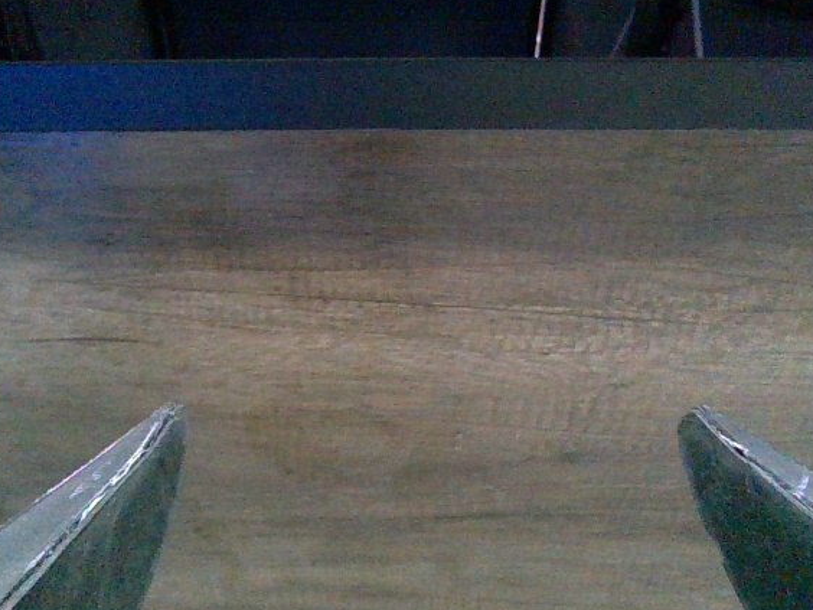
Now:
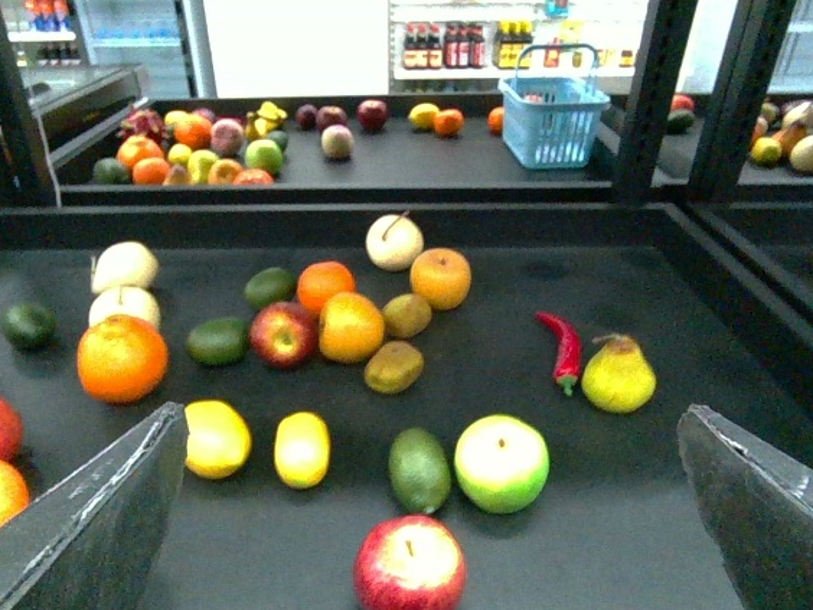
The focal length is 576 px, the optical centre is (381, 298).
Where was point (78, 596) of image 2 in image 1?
on the gripper
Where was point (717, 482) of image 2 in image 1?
on the gripper
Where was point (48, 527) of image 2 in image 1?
on the gripper
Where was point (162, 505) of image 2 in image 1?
on the gripper
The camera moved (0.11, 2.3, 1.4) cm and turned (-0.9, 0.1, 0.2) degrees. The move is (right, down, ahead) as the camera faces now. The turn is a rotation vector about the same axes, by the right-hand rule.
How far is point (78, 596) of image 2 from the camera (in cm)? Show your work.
Same point in image 1: it moves with the camera, so can't triangulate
Depth: about 7.1 cm
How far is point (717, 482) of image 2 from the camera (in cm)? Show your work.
Same point in image 1: it moves with the camera, so can't triangulate
Depth: about 8.9 cm
